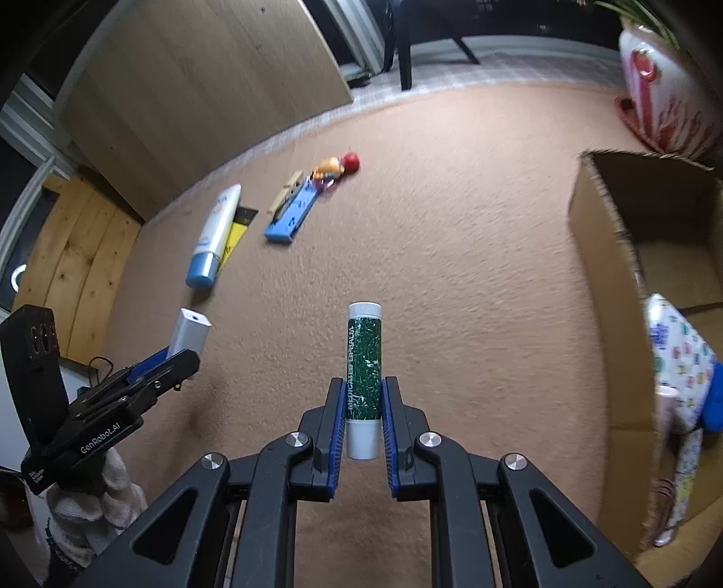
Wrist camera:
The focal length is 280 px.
Who's farther from the camera here, the spot at column 222, row 443 or the yellow card @ column 235, row 238? Answer: the yellow card @ column 235, row 238
Distance, the blue cap @ column 202, row 271 to the green-and-white lip balm tube @ column 364, row 367? Answer: about 0.237 m
depth from camera for the wooden clothespin @ column 285, row 192 Answer: about 0.260 m
I want to know how far the wooden clothespin @ column 285, row 192 is from the spot at column 453, row 339. Answer: about 0.216 m
Does the green-and-white lip balm tube @ column 364, row 367 appear deeper in the image than the blue cap @ column 202, row 271? Answer: no
